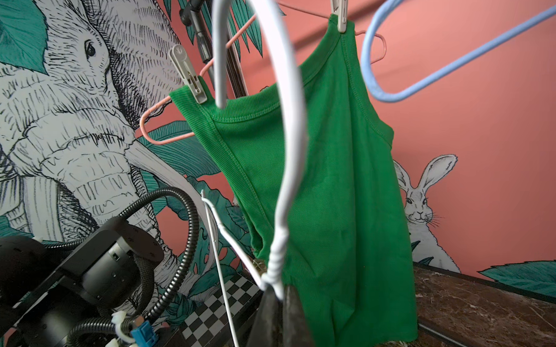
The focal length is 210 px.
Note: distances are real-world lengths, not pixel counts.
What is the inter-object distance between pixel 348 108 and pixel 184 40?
0.599 m

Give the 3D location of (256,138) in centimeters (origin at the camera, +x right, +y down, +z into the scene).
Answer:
(-2.8, -4.3, 27.5)

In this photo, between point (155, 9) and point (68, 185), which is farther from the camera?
point (155, 9)

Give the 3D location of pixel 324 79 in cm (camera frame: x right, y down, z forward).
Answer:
(6.8, -13.0, 31.1)

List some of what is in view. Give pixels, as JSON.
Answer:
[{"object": "bare white hanger", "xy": [291, 111]}]

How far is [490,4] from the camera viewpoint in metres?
0.364

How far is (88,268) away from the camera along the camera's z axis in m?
0.201

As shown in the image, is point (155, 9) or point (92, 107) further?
point (155, 9)

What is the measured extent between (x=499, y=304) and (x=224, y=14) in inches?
26.34

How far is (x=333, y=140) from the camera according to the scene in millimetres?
326

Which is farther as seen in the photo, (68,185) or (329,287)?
(68,185)

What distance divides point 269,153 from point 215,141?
73 millimetres

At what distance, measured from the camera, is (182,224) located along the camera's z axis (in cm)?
66.1

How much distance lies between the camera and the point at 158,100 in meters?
0.607

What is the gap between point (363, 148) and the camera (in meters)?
0.348

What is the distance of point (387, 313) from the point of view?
412mm

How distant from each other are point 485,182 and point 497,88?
17.8 centimetres

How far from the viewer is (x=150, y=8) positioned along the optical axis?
589 mm
